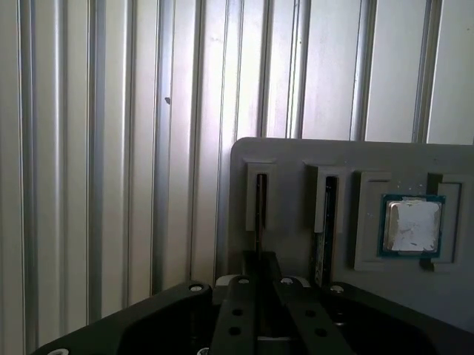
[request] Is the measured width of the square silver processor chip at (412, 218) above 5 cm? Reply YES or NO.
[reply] NO
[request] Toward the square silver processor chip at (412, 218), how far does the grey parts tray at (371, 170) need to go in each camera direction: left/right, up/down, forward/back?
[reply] right by 2.1 cm; down by 2.7 cm; back by 0.6 cm
